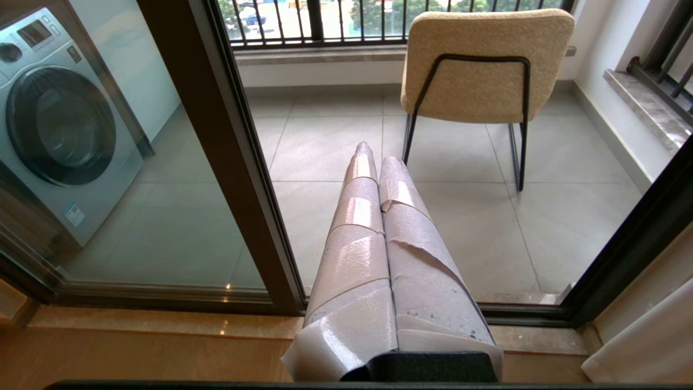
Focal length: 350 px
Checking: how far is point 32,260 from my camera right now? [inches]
Point 32,260 sits about 47.5 in away.
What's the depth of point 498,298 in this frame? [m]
Point 498,298 sits about 1.278 m away.
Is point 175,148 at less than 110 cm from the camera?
Yes.
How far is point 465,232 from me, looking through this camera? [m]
It's about 1.505 m away.
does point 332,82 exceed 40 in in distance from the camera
Yes.
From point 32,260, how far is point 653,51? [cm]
Around 277.8 cm.
